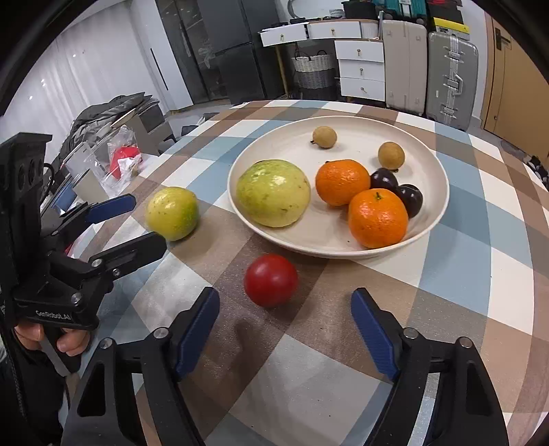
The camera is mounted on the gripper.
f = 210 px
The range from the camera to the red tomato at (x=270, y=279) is 124 millimeters.
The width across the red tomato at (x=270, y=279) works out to 34 millimeters.
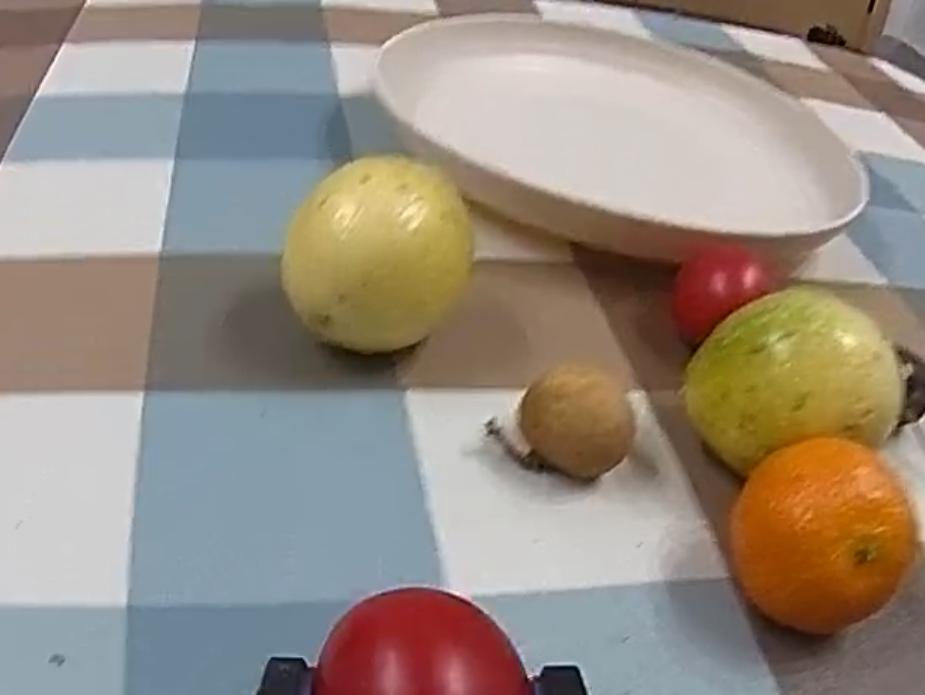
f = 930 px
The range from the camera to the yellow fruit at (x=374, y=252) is 250 millimeters.
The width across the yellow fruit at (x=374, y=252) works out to 59 millimeters.
